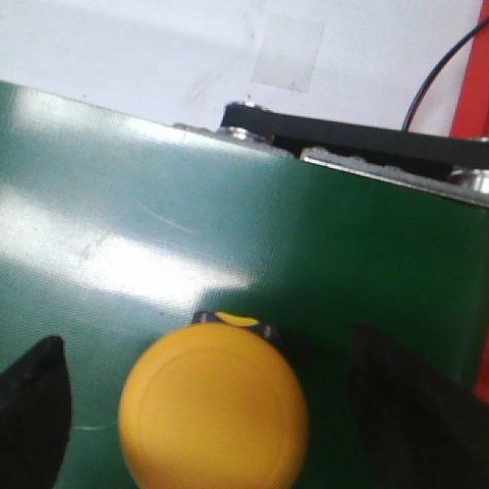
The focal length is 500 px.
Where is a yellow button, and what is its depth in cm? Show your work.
Position in the image: (212, 413)
Edge pixels: (120, 405), (305, 405)
Apparent size = 305 − 120 = 185 px
True size ≈ 4.1 cm
Distance from the camera = focal length × true size ÷ apparent size = 500 × 4.1 ÷ 185 = 11.1 cm
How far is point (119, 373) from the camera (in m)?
0.179
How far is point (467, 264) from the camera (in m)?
0.174
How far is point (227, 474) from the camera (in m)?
0.103
